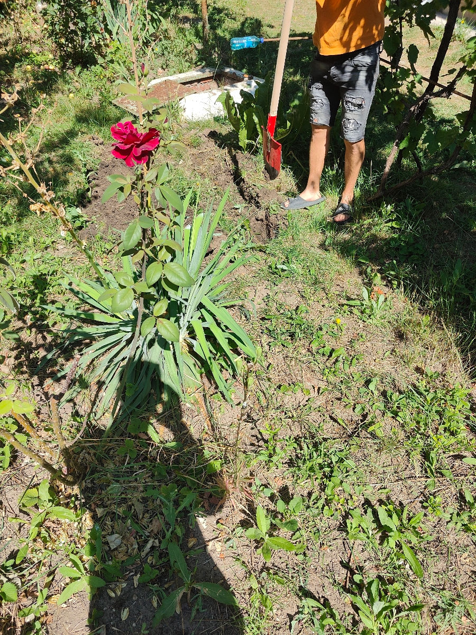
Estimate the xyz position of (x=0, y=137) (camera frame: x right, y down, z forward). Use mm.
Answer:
(-837, -635, 1482)

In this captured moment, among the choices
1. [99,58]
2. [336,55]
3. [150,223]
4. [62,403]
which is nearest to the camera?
[150,223]

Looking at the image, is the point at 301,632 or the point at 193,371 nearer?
the point at 301,632

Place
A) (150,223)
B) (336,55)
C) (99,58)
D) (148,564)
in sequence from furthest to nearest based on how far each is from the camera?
1. (99,58)
2. (336,55)
3. (148,564)
4. (150,223)

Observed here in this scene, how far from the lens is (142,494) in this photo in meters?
1.86

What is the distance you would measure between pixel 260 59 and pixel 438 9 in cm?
342

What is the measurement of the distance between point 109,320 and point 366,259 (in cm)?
182

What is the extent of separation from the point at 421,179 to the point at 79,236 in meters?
2.80

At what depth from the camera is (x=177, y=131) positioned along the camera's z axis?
4152 mm

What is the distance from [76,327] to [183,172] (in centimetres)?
183

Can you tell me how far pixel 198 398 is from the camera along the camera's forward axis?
2.22 meters

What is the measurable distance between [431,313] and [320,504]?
4.68 feet

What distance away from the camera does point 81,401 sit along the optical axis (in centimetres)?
220

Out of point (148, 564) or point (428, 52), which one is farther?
point (428, 52)

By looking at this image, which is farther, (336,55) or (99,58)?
(99,58)

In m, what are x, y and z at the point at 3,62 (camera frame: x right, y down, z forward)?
(-3.08, -3.34, 5.52)

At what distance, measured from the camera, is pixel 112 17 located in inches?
201

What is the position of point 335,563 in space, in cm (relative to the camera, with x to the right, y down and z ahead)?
(39, 100, 171)

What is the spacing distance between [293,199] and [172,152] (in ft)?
6.97

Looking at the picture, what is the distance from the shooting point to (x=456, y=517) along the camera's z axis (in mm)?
1820

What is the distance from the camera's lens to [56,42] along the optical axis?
5148 millimetres

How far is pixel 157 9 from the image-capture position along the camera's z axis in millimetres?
6105

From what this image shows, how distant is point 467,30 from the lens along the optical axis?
5832 millimetres
